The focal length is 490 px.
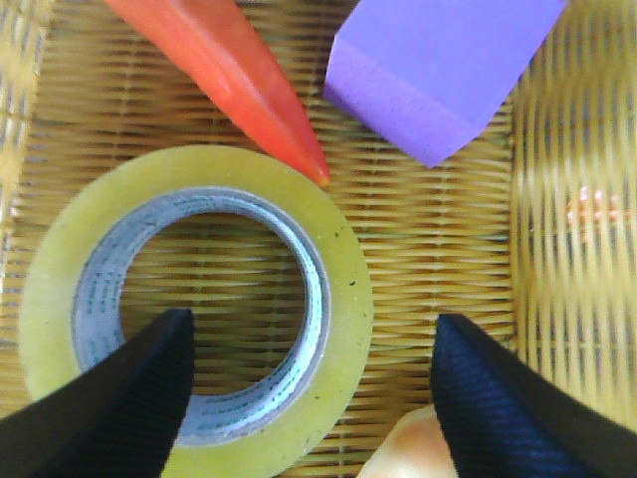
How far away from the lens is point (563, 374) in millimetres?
201

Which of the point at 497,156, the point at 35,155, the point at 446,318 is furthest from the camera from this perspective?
the point at 497,156

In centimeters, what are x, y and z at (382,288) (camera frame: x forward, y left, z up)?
(22.1, -3.0, -2.7)

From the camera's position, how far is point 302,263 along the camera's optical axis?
0.599 ft

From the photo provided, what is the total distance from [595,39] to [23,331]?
0.242 m

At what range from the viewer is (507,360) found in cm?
8.4

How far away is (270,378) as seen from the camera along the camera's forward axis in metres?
0.190

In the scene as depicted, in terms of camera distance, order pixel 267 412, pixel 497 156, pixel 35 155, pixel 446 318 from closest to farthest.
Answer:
pixel 446 318, pixel 267 412, pixel 35 155, pixel 497 156

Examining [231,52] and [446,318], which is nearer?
[446,318]

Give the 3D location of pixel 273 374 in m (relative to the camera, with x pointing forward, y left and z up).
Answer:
(0.192, 0.016, -0.057)

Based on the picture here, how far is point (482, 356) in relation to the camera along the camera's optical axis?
0.085m

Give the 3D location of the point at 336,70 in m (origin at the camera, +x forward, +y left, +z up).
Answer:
(0.187, -0.008, 0.060)

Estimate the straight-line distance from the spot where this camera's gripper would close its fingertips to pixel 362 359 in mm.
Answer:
55

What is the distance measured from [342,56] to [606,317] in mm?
141

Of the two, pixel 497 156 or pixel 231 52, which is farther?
pixel 497 156

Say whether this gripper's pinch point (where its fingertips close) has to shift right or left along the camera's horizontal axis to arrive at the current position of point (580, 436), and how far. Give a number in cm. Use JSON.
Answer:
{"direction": "right", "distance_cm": 2.9}

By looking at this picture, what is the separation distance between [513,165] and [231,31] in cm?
14.1

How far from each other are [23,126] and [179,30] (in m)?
0.080

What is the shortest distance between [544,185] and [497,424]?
169mm

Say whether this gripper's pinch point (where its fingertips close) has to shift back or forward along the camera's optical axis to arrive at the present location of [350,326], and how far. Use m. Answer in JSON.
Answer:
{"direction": "forward", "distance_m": 0.052}

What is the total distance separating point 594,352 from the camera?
19.3 cm

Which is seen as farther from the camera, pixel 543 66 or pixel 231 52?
pixel 543 66

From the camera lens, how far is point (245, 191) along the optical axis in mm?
167

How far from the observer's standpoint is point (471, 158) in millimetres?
231

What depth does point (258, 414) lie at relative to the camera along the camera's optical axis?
16.4cm

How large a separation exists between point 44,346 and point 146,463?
0.093 m

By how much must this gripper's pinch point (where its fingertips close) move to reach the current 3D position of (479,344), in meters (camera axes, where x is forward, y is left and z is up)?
(-0.027, -0.027, 0.011)
